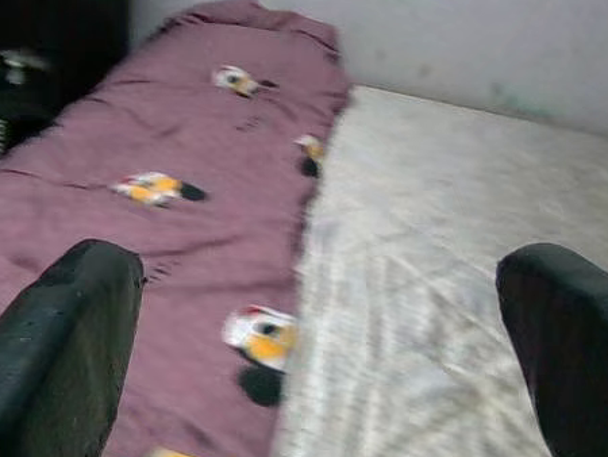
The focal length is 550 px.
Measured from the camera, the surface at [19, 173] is 776 mm away.
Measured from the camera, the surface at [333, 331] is 630 mm away.
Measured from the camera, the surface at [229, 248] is 684 mm away.
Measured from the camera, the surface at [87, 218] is 695 mm away.
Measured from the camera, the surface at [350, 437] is 517 mm away.
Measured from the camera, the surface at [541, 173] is 1103 mm away.
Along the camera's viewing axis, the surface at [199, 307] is 594 mm out.
